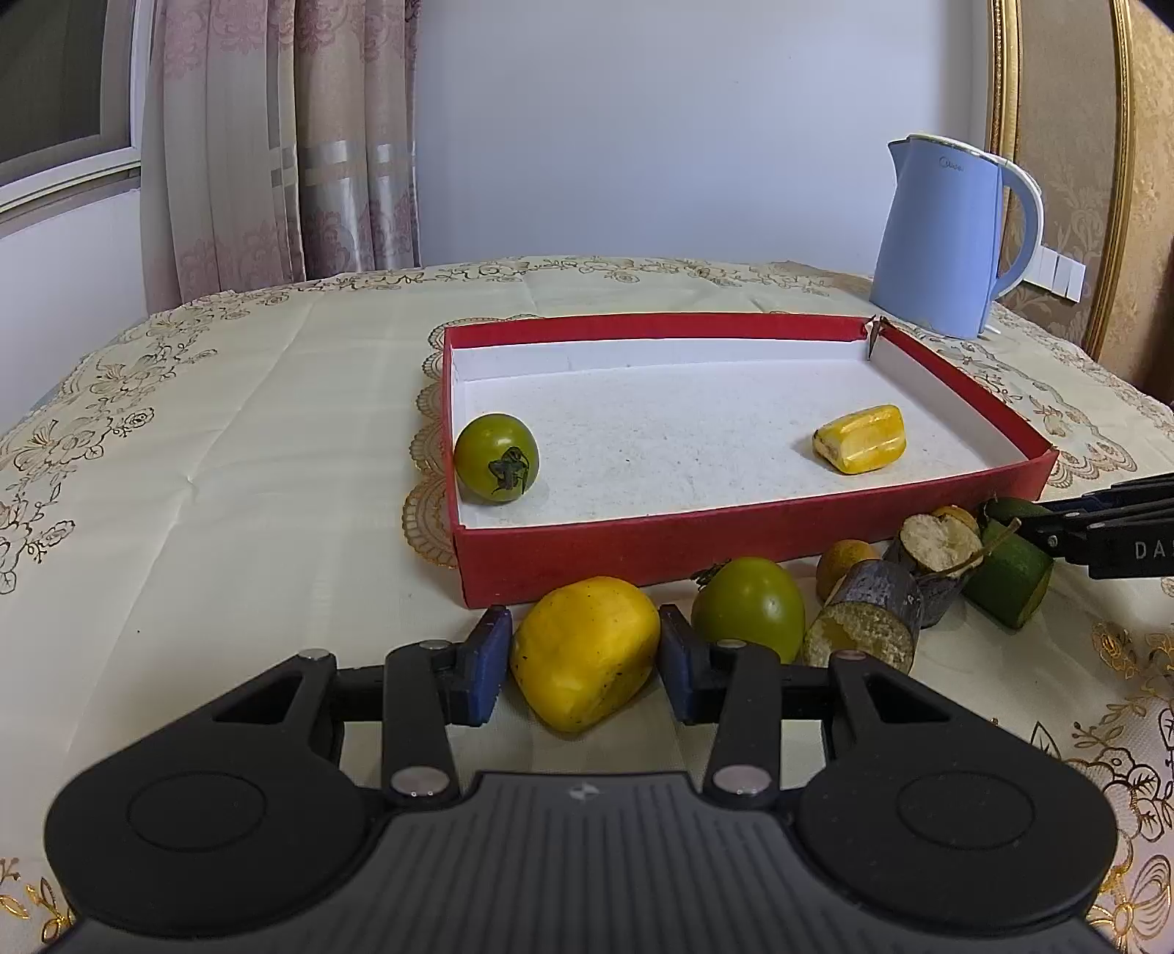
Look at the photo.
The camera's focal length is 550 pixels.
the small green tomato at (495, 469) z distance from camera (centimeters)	20.6
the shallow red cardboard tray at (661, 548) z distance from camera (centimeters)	17.8
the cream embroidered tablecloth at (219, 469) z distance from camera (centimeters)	23.7
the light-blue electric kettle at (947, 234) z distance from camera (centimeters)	46.6
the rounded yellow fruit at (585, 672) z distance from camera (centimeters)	13.1
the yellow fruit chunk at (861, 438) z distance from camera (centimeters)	24.9
